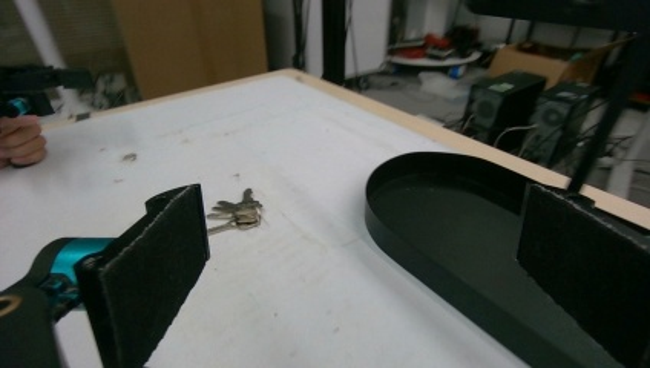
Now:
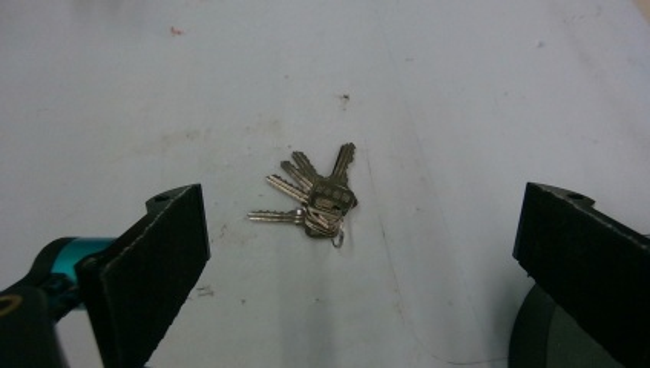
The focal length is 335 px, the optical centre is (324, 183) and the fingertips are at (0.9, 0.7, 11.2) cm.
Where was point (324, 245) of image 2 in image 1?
[252, 229]
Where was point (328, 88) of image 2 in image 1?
[226, 174]
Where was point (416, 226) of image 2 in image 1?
[298, 205]
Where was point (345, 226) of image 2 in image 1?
[260, 218]
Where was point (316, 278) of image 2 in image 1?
[254, 243]
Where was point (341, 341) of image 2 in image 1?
[280, 261]
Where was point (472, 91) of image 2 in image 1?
[302, 153]
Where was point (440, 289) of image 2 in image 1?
[322, 222]
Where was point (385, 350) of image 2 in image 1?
[306, 255]
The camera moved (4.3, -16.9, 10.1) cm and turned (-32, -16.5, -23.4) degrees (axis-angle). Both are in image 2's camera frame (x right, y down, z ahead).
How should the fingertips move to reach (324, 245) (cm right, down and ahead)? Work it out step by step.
In image 1: (252, 229)
Lens distortion: small
With the camera's turn undone = (252, 229) rotated by (32, 16.5, 23.4) degrees = (375, 22)
Shift in y = 22 - 245 = -223 px
Pixels from centre = 22 - 183 = -161 px
Depth = (focal length * move down - pixels from centre * move ahead) / shift = (335 * (-16.9) - (-161) * 10.1) / (-223) = (-5661.5 - (-1626.1)) / (-223) = -4035.4 / (-223) = 18.1 cm
Right of the camera = (x - centre x) * depth / focal length = (324 - 324) * 18.1 / 335 = 0.0 cm
Down from the camera = (y - centre y) * depth / focal length = (245 - 183) * 18.1 / 335 = 3.3 cm
Offset = (right, down, depth) - fingertips = (0.0, 3.3, 18.1) - (0.9, 0.7, 11.2) = (-0.9, 2.6, 6.9) cm
Between the fingers? no
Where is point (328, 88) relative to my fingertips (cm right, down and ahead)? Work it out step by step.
In image 1: (226, 174)
Lens distortion: small
With the camera's turn undone = (226, 174) rotated by (32, 16.5, 23.4) degrees = (372, -57)
Shift in y = -57 - 88 = -145 px
Pixels from centre = -57 - 183 = -240 px
Depth = (focal length * move down - pixels from centre * move ahead) / shift = (335 * (-16.9) - (-240) * 10.1) / (-145) = (-5661.5 - (-2424)) / (-145) = -3237.5 / (-145) = 22.3 cm
Right of the camera = (x - centre x) * depth / focal length = (328 - 324) * 22.3 / 335 = 0.3 cm
Down from the camera = (y - centre y) * depth / focal length = (88 - 183) * 22.3 / 335 = -6.3 cm
Offset = (right, down, depth) - fingertips = (0.3, -6.3, 22.3) - (0.9, 0.7, 11.2) = (-0.6, -7.0, 11.1) cm
Between the fingers? no
